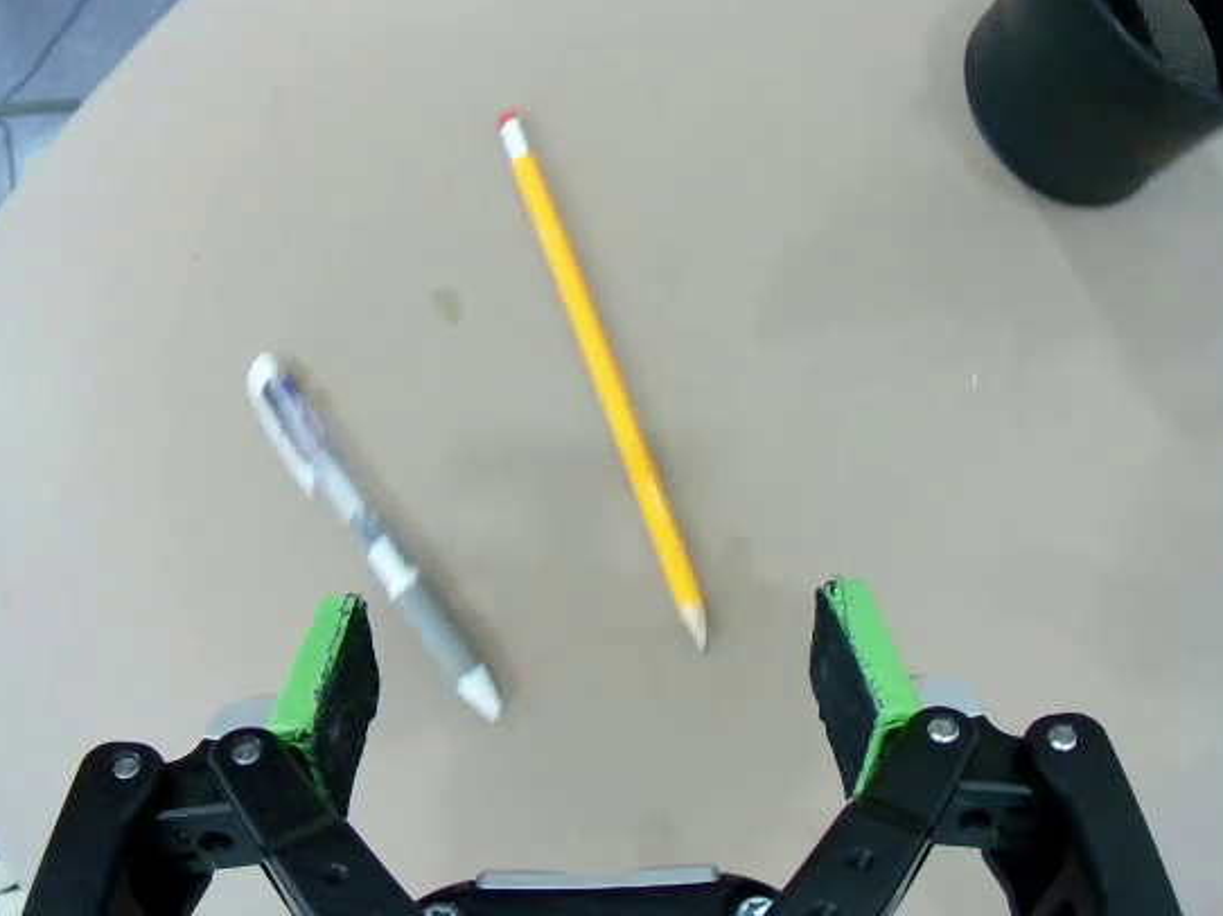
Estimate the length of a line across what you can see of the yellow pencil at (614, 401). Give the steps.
True size ~ 18.2 cm
Opposite edges: (507, 114), (706, 644)
Apparent size = sqrt((706 - 507)**2 + (644 - 114)**2) = 566 px
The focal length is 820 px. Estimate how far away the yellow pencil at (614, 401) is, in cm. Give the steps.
Depth = focal length * true size / apparent size = 820 * 18.2 / 566 = 26.4 cm
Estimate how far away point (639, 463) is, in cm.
24.7
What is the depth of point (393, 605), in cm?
26.4
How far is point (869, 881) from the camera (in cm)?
6.9
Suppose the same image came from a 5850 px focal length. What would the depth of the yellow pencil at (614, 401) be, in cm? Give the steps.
Depth = focal length * true size / apparent size = 5850 * 18.2 / 566 = 188.1 cm
